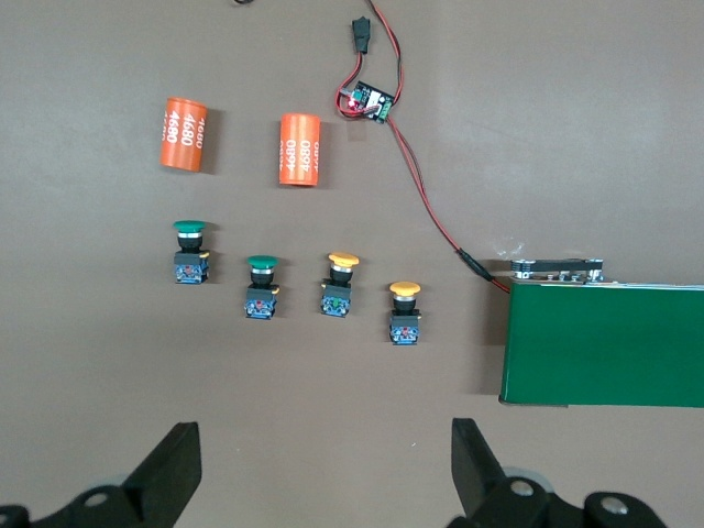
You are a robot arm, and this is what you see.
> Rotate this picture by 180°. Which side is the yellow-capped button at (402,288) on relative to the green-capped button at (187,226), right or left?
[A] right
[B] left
B
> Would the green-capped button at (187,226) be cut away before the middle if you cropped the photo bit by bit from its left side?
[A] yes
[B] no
A
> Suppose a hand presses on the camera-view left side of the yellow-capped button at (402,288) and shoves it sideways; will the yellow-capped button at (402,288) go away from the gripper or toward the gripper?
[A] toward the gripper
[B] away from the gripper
B
